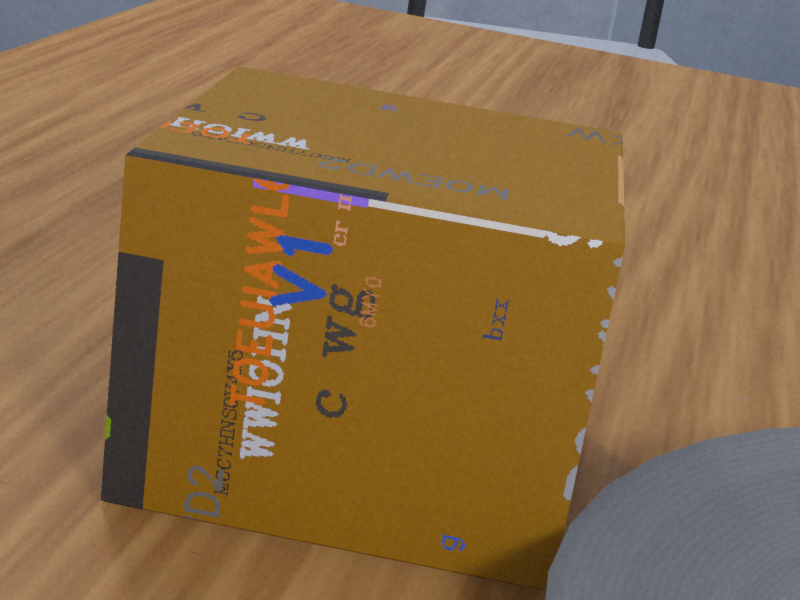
Taking depth into account, the spot at pixel (289, 583) and the box at (363, 321) are 6.0 centimeters apart.
The distance from the camera to the spot at pixel (515, 338) is 29.6 centimeters.
In camera coordinates, the box at (363, 321) has a depth of 30.0 centimeters.
From the spot at pixel (200, 245) to the spot at pixel (312, 126) it is 5.0 centimeters.
distance from the spot at pixel (685, 438) to the spot at pixel (738, 594) is roughly 9.8 centimeters
In the real scene, the spot at pixel (515, 338) and the spot at pixel (536, 434) are separated by 2.3 centimeters, point to point.
